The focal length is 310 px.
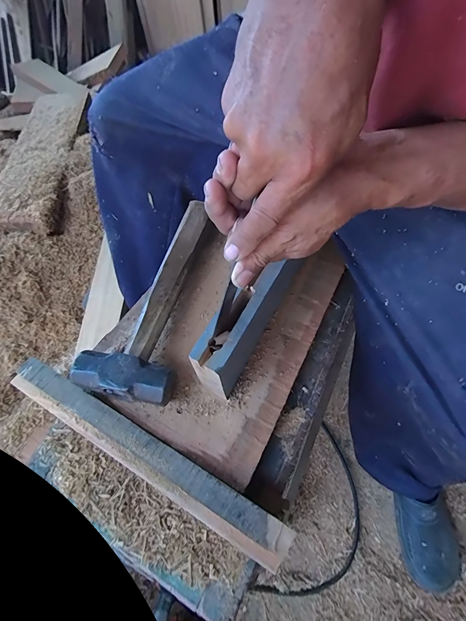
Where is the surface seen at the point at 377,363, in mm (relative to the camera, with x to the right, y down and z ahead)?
(197, 71, 427)

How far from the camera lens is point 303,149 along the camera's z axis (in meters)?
0.158

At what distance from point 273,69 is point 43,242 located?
79.6 cm

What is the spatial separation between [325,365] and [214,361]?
17.3 cm

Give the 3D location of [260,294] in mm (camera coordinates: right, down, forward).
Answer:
(27, -16, 304)

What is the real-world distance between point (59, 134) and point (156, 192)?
666mm

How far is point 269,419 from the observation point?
33.0cm

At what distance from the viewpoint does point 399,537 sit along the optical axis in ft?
2.142

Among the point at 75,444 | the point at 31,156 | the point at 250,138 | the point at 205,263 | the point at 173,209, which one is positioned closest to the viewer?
the point at 250,138

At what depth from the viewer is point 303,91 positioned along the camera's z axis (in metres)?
0.147

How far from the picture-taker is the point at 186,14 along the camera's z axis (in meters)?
1.379

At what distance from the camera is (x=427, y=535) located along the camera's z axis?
621mm

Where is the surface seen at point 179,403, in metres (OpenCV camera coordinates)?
(-0.057, 0.101, 0.340)

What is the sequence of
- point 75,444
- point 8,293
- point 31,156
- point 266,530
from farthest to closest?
point 31,156
point 8,293
point 75,444
point 266,530

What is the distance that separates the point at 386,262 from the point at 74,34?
2.059 meters

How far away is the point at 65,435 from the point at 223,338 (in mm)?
221

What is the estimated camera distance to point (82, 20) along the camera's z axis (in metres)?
1.561

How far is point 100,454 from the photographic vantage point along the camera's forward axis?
0.339 metres

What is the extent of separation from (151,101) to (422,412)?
539 millimetres

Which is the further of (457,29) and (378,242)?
(378,242)

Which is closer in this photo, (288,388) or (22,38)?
(288,388)

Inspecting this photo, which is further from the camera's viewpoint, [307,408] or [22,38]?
[22,38]

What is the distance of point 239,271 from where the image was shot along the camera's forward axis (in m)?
0.241
